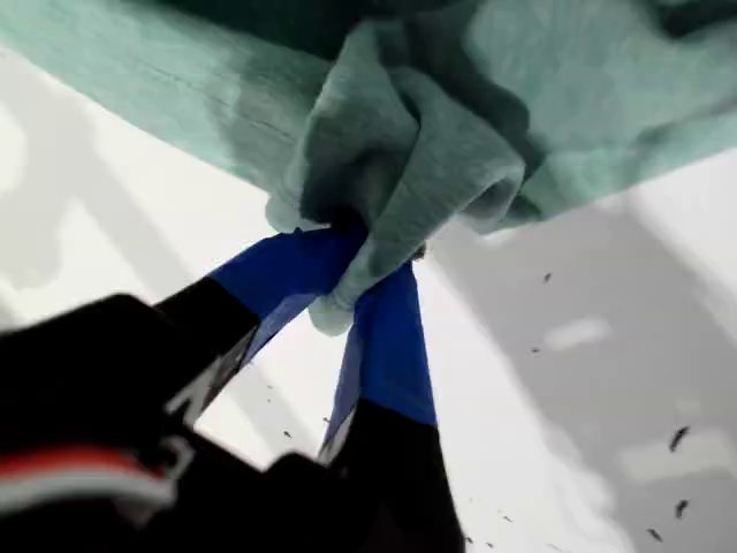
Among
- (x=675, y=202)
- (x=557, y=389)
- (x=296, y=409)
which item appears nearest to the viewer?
(x=675, y=202)

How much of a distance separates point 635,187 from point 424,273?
67 millimetres

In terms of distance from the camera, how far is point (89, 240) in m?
0.255

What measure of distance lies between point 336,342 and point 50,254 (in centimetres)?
15.6

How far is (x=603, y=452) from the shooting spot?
0.617 feet

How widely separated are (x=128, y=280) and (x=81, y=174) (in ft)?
0.170

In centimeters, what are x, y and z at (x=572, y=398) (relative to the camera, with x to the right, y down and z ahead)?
(6.6, 3.9, 18.1)

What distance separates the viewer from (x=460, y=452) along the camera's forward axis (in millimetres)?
220

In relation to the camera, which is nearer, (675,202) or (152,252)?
(675,202)

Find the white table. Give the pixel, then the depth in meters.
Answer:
(553, 381), 0.180 meters

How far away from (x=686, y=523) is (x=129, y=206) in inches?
9.18

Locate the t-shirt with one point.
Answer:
(462, 127)

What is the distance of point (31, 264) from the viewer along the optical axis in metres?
0.288

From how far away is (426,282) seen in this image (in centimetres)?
18.0

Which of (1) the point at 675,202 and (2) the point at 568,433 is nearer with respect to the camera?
(1) the point at 675,202

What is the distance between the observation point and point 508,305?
0.564ft

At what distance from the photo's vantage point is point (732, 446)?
0.165 meters

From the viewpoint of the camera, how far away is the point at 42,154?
0.771 ft

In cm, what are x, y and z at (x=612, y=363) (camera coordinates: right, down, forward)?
(7.3, 2.5, 16.7)
